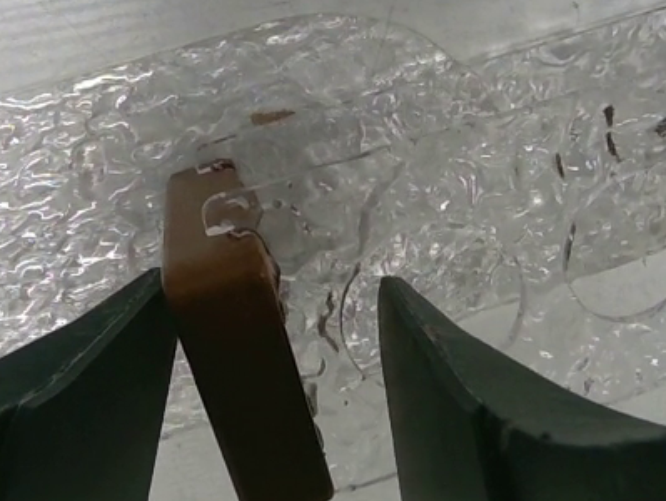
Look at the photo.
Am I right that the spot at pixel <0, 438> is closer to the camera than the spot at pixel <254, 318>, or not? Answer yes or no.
yes
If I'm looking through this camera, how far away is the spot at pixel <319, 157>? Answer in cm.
19.2
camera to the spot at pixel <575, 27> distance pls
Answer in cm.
19.4
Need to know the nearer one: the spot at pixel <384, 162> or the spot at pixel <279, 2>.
spot at pixel <384, 162>
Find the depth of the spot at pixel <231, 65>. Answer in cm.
17.8
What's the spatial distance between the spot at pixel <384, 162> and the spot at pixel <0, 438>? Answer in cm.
8.8
